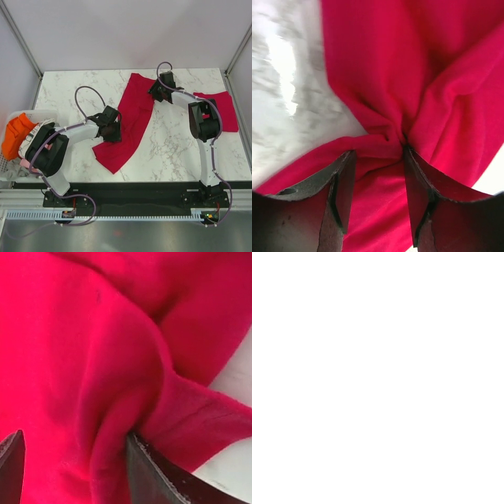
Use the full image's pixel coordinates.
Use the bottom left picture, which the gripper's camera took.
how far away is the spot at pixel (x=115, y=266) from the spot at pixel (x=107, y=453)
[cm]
7.5 centimetres.
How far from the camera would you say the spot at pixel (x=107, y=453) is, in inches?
5.9 inches.
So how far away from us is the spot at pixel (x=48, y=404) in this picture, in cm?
16.1 centimetres.
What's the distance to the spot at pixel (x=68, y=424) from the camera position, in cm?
15.9 centimetres.
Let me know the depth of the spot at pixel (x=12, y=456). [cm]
11.7 centimetres.
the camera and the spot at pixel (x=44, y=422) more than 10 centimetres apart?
Yep.
